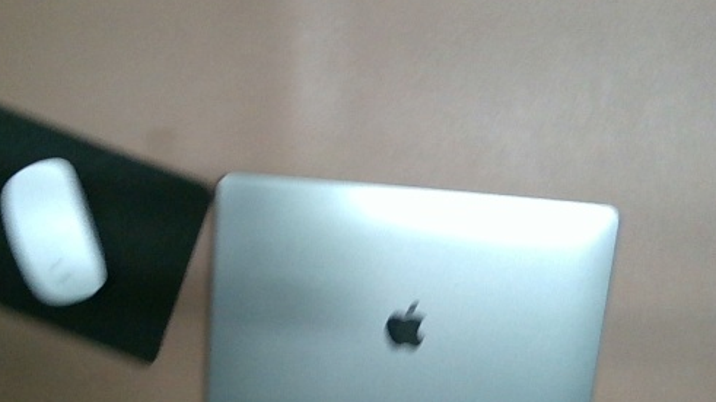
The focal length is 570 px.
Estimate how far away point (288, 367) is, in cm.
45.3
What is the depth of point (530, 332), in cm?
43.6
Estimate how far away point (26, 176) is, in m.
0.433
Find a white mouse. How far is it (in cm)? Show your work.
Location: (53, 229)
Endpoints: (28, 166), (75, 304)
Size in the image = sqrt((75 - 28)**2 + (304 - 166)**2) = 146 px
Actual size ~ 11.3 cm
Depth = focal length * actual size / size in the image = 570 * 11.3 / 146 = 44.1 cm
